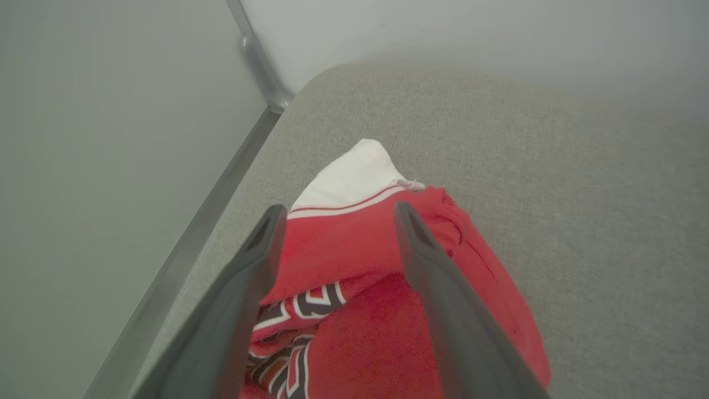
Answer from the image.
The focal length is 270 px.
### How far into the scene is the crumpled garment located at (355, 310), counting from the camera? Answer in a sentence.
The crumpled garment located at (355, 310) lies at roughly 123 mm from the camera.

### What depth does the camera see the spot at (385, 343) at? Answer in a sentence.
In this image, the depth of the spot at (385, 343) is roughly 115 mm.

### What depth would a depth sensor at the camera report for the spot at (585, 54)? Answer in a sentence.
In this image, the depth of the spot at (585, 54) is roughly 366 mm.

